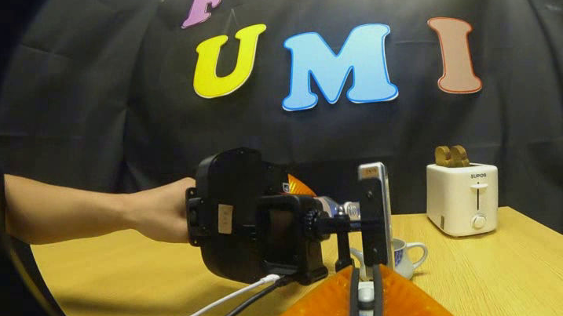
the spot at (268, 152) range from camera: 807 millimeters
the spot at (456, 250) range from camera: 357 millimeters
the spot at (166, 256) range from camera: 502 millimeters
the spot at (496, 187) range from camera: 372 millimeters
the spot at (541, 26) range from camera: 371 millimeters
